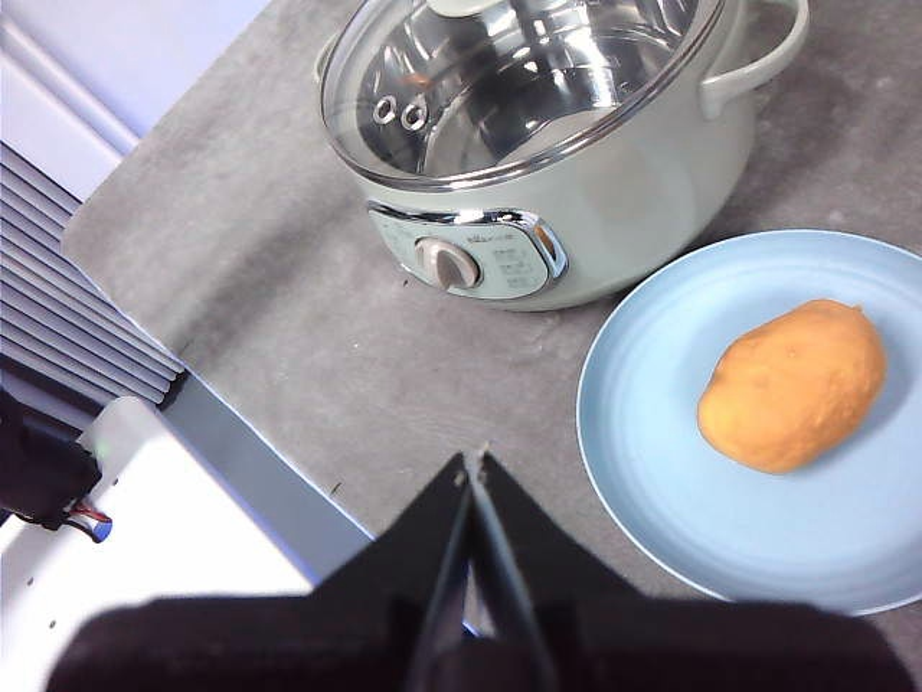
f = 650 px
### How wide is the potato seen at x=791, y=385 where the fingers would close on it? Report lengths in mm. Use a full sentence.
The true width of the potato seen at x=791, y=385 is 62 mm.

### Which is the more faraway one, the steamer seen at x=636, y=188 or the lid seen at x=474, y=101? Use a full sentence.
Depth comparison of the steamer seen at x=636, y=188 and the lid seen at x=474, y=101: the farther is the lid.

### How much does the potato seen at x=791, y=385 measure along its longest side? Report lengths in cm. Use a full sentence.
The physical length of the potato seen at x=791, y=385 comes to roughly 8.9 cm.

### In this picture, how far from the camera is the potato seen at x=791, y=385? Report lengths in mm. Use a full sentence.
Looking through the camera, the potato seen at x=791, y=385 is about 286 mm away.

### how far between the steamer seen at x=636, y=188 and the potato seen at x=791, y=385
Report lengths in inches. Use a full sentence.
The distance from the steamer seen at x=636, y=188 to the potato seen at x=791, y=385 is 4.7 in.

